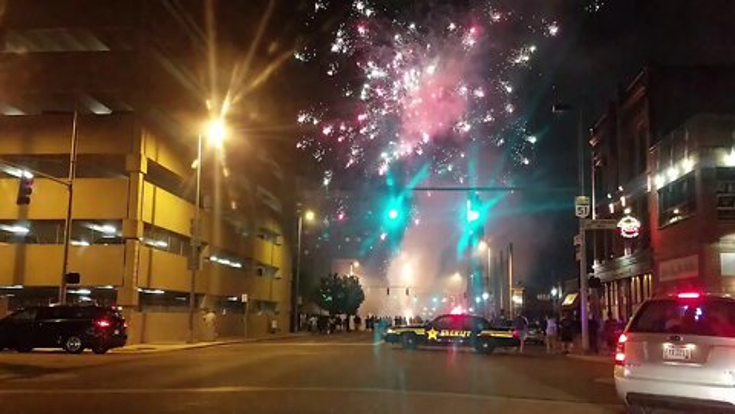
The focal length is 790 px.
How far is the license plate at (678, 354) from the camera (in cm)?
959.4
